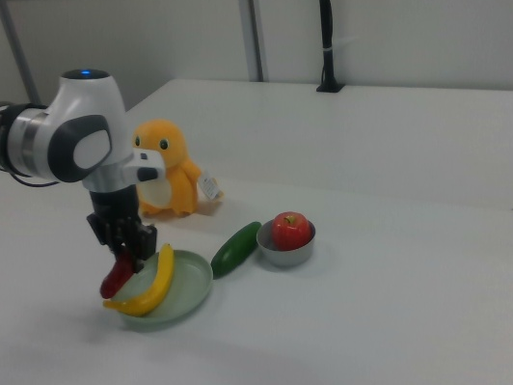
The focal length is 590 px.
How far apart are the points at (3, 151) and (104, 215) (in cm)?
19.2
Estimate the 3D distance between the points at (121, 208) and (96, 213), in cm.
4.5
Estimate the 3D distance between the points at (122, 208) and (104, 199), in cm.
3.3
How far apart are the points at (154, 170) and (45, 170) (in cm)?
18.1
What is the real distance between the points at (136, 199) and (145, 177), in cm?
5.6
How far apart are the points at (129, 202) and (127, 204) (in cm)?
0.5
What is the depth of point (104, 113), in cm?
83.9
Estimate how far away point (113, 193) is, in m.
0.92
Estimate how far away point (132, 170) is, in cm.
90.3
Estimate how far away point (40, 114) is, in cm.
80.2
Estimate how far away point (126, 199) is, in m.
0.93
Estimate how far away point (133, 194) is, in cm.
94.3
